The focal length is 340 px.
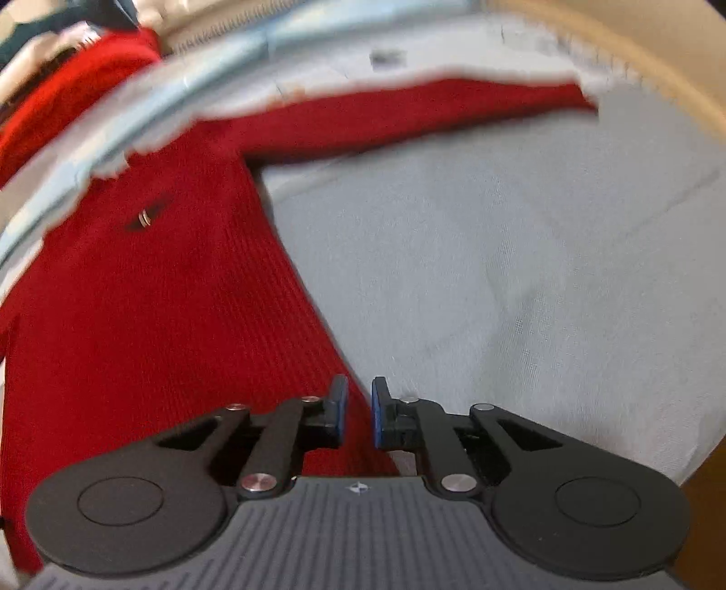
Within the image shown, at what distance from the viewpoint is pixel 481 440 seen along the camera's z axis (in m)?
0.079

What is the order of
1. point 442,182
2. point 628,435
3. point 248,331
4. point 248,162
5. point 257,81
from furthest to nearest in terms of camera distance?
point 257,81
point 248,162
point 442,182
point 248,331
point 628,435

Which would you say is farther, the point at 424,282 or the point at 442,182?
the point at 442,182

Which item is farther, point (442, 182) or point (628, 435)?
point (442, 182)

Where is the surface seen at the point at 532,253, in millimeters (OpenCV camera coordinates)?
(127, -39, 226)

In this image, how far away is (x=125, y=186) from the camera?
0.389 meters

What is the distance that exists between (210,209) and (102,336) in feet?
0.555

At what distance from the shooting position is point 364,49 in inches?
18.11

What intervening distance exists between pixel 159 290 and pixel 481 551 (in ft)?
1.024

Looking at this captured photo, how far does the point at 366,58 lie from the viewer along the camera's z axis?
0.438 metres

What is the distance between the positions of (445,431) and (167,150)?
0.498 meters

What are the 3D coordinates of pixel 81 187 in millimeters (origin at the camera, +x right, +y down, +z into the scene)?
(-580, -244, 492)

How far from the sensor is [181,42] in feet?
2.719

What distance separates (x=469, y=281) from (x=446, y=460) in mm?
180

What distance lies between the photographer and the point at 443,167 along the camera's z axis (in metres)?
0.286

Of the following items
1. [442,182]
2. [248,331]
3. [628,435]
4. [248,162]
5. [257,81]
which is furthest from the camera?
[257,81]

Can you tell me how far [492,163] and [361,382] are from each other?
227 millimetres

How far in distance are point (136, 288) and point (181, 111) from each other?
43.2cm

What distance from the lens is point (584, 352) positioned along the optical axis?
0.181 metres

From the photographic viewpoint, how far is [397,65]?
0.408 metres

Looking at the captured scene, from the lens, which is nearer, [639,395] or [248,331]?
[639,395]

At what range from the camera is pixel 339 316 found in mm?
240

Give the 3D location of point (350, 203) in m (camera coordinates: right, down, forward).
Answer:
(-0.009, -0.089, 0.288)
